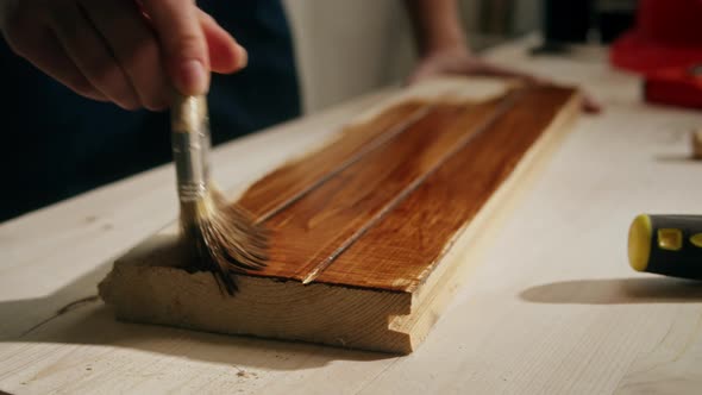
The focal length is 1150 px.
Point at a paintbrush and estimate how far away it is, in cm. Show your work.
Position in the image: (207, 204)
Endpoints: (174, 96), (236, 289)
Span in the image = √((236 − 174)² + (289 − 96)²) = 203 px
Physical span ≈ 9.5 cm
Distance from the camera = focal length × physical span ÷ span in the image = 1150 × 9.5 ÷ 203 = 53.8 cm
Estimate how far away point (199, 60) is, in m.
0.521
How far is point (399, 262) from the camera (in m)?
0.538
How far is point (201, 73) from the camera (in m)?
0.520
